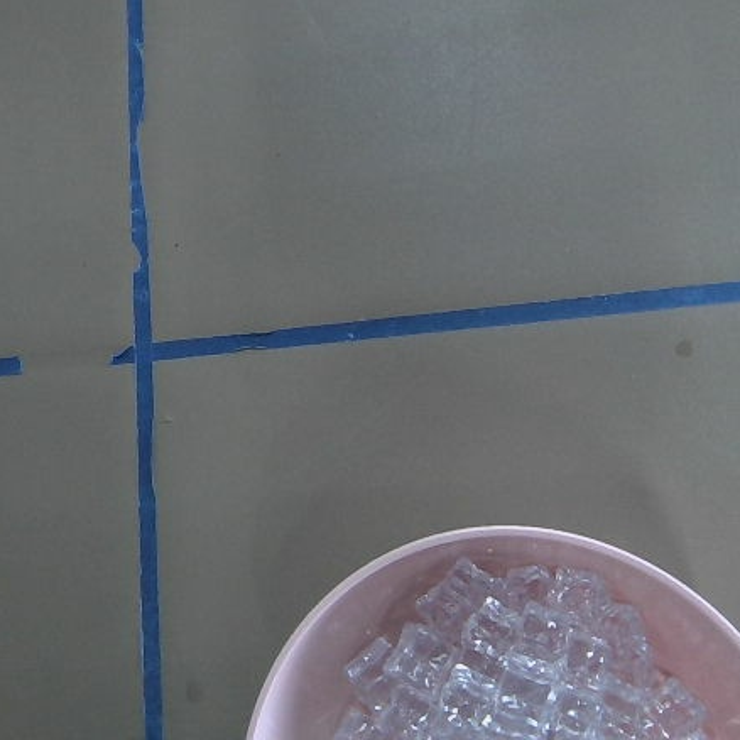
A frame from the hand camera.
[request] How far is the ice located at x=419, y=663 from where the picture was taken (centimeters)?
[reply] 33.8 cm
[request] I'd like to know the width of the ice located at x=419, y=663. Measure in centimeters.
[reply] 2.3 cm
